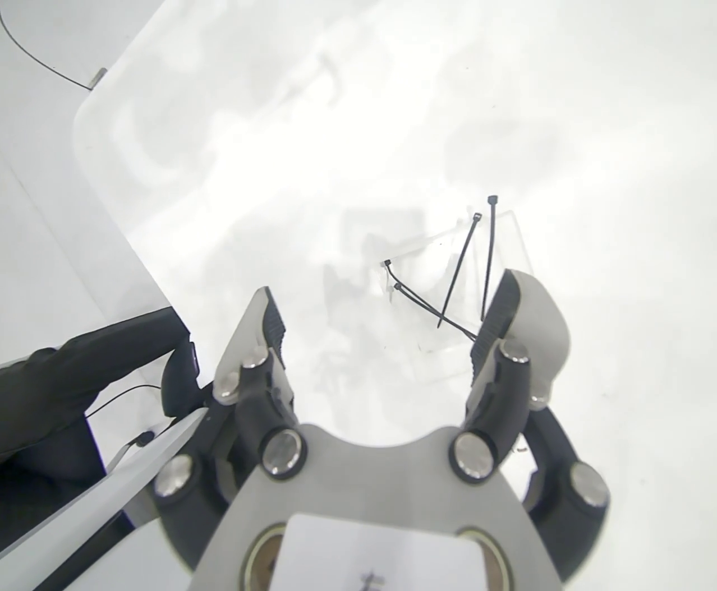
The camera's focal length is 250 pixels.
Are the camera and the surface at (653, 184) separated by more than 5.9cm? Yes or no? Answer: Yes.
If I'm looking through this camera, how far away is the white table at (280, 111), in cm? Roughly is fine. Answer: Approximately 20cm.
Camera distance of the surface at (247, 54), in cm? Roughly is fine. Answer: Approximately 20cm.
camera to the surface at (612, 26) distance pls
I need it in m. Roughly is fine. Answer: Approximately 0.13m.
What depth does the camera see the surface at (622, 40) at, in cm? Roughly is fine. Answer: Approximately 13cm.
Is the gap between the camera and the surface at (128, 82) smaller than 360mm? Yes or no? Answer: Yes.
